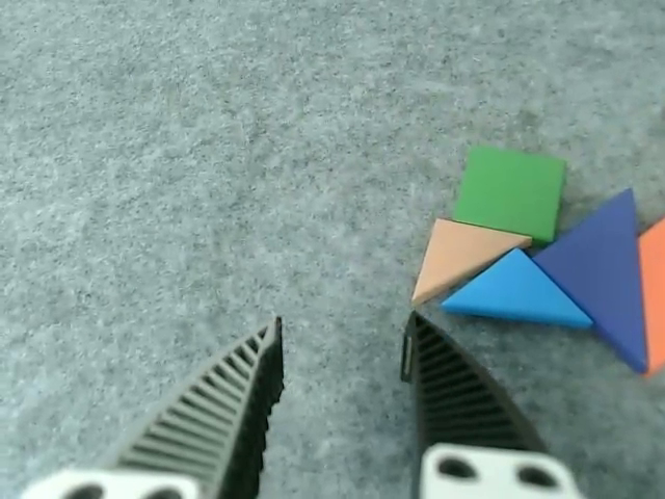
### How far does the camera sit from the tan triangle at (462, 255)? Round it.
16 centimetres

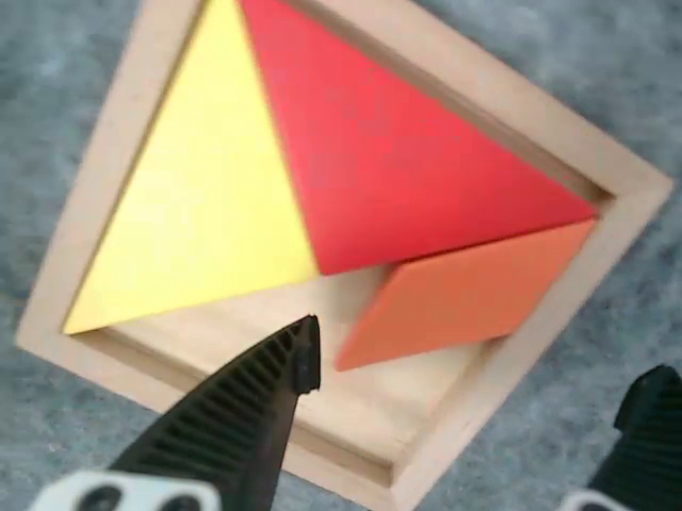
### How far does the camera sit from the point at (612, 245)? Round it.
12 centimetres

